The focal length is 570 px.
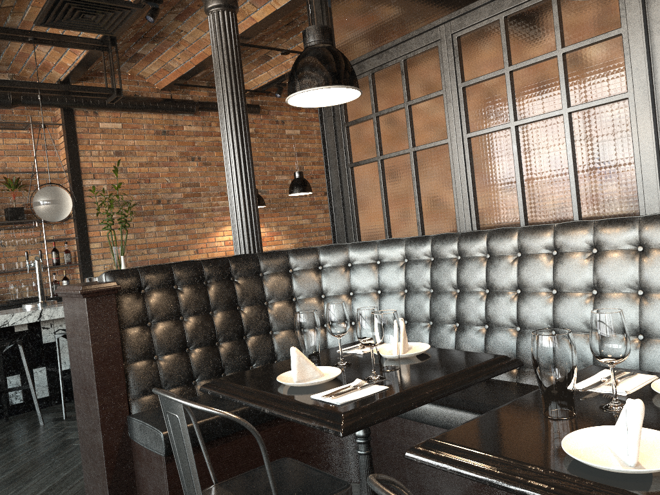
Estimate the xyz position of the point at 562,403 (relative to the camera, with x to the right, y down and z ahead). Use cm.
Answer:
(56, 38, 138)

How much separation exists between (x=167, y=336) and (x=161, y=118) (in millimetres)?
5459

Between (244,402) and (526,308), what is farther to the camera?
(526,308)

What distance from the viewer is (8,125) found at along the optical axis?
681 cm

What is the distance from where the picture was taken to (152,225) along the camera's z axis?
7.61m

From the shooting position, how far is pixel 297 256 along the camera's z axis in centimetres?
346

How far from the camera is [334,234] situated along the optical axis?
4.45 metres

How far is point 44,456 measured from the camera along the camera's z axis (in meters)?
3.83

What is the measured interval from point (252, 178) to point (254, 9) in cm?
251

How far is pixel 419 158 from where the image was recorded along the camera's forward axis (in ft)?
12.2

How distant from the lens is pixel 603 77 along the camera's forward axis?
2767mm

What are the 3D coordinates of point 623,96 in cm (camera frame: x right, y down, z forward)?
(138, -71, 269)

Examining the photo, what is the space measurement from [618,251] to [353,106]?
92.4 inches

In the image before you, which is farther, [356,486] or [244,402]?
[356,486]

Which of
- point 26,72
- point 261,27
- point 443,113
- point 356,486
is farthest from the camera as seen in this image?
point 26,72

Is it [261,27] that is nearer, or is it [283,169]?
[261,27]

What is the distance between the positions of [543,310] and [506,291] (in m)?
0.22

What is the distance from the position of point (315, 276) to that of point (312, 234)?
583 centimetres

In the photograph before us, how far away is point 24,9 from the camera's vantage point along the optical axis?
17.7 feet

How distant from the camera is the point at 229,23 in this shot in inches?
153

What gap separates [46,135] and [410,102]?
5431mm

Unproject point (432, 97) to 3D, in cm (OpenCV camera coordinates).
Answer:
(64, -94, 358)

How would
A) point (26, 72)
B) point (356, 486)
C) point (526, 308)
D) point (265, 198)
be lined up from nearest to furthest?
point (526, 308)
point (356, 486)
point (26, 72)
point (265, 198)
